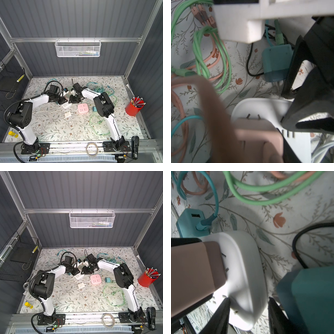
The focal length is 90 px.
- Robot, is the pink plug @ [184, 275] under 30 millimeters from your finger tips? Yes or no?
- no
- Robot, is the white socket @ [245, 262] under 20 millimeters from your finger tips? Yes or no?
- no
